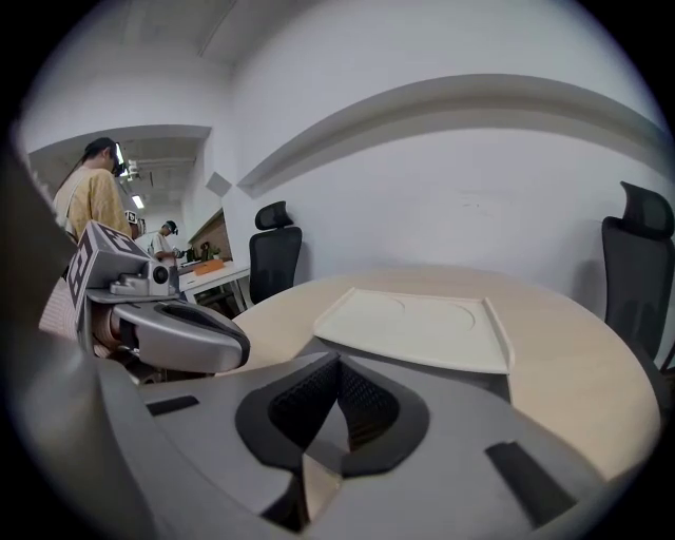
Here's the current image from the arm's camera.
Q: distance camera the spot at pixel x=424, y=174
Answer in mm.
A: Close to 562 mm.
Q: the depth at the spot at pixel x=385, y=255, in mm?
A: Looks like 782 mm.
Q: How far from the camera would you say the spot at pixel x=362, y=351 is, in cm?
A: It's 17.8 cm away.
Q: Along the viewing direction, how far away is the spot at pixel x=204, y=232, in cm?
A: The depth is 278.0 cm.
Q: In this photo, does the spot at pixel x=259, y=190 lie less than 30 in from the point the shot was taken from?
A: no
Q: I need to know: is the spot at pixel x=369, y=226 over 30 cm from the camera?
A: yes
